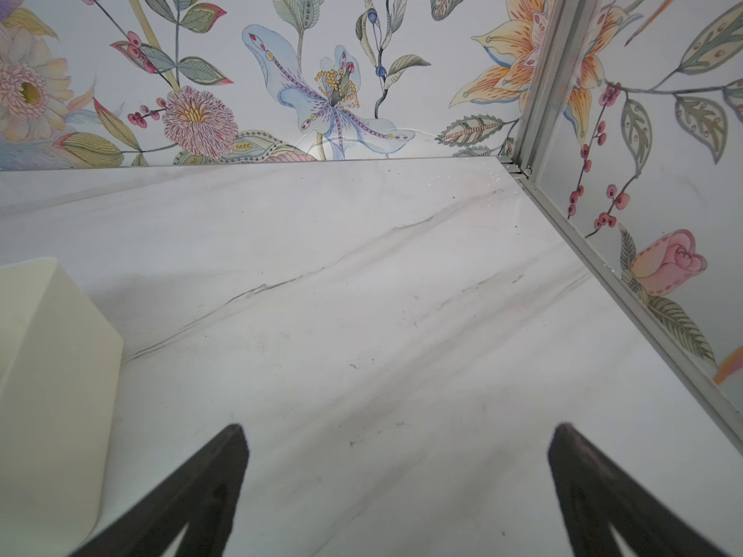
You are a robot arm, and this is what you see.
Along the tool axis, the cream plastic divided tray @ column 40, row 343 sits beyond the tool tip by 0.051 m.
